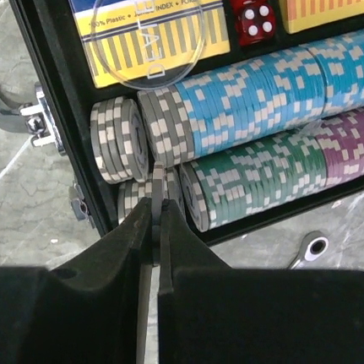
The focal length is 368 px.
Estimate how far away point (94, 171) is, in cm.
17.1
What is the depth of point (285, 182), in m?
0.190
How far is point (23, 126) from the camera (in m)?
0.188
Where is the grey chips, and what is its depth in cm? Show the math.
Location: (123, 140)
Edges: (114, 98), (123, 181)
Apparent span = sqrt((123 - 114)^2 + (181 - 98)^2) = 83 px
True span: about 3.8 cm
Distance from the camera = focal length * true span / apparent span = 368 * 3.8 / 83 = 16.8 cm
